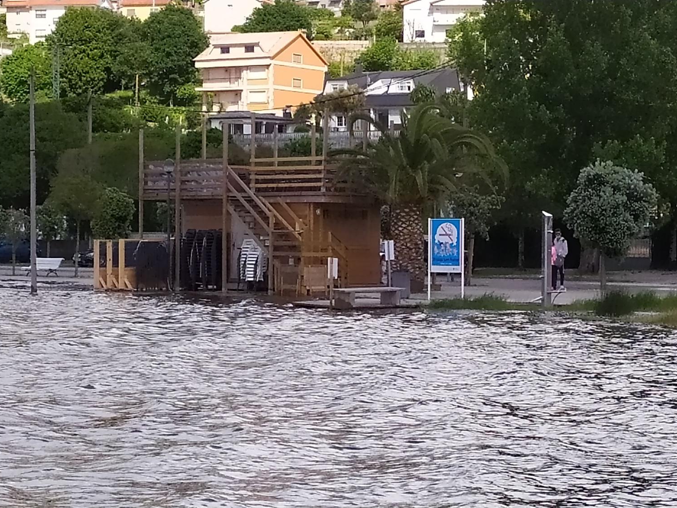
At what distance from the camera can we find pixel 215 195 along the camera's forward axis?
4454cm

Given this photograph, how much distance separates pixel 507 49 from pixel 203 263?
14698mm

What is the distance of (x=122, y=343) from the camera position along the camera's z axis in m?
26.7

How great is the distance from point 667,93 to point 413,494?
39.5m

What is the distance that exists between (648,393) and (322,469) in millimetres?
7152

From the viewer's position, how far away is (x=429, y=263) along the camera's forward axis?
122 feet

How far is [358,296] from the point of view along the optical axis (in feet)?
124

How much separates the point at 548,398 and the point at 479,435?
3.27m

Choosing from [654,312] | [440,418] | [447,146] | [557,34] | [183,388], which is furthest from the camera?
[557,34]

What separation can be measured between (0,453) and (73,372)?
7616 millimetres

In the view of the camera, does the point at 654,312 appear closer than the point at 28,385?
No

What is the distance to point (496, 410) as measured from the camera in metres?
17.2

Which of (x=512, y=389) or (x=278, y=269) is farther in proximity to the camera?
(x=278, y=269)

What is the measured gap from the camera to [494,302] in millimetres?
35367

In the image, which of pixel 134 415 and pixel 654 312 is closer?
pixel 134 415

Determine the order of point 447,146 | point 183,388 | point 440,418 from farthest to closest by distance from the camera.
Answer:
point 447,146, point 183,388, point 440,418

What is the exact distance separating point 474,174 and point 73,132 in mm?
41648

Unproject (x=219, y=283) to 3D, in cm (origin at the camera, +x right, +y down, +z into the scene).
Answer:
(-416, 104, 4569)

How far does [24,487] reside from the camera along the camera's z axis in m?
12.3

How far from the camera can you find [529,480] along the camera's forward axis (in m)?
12.6

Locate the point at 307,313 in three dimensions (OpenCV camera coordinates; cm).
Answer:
(-83, 158, 3466)

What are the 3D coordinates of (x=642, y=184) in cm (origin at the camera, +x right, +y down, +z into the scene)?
(904, -208, 3855)

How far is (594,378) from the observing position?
802 inches
